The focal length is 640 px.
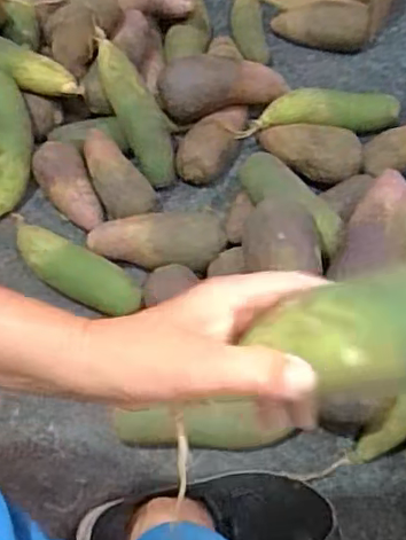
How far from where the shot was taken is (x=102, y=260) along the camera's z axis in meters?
0.786

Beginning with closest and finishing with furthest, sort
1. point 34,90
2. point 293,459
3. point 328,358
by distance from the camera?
point 328,358 → point 293,459 → point 34,90

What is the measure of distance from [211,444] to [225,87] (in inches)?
18.90

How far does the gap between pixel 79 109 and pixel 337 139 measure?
35.4 centimetres

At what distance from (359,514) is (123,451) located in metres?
0.257

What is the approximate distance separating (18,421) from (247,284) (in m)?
0.488

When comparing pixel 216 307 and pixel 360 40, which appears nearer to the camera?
pixel 216 307

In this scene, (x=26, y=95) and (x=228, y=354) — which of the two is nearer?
(x=228, y=354)

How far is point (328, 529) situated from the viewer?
0.645 m

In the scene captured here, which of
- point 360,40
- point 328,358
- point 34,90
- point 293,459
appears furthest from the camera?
point 360,40

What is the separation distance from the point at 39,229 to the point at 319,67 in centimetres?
51.4

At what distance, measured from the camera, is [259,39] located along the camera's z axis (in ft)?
3.440

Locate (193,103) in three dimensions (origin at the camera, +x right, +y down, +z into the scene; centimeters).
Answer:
(-1.3, -22.9, 88.2)

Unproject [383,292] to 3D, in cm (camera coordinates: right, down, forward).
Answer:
(8.1, 1.0, 28.9)

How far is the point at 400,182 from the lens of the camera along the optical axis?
0.683 meters

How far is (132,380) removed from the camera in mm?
303

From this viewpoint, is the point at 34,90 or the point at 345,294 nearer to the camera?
the point at 345,294

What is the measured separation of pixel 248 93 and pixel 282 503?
541mm

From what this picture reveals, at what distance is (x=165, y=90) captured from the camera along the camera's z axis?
0.888m

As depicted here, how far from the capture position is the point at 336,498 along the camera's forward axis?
67.2 cm

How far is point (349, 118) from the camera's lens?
34.70 inches

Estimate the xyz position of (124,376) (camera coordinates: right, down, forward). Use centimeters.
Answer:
(-3.7, 5.0, 30.4)

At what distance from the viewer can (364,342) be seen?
0.288 m
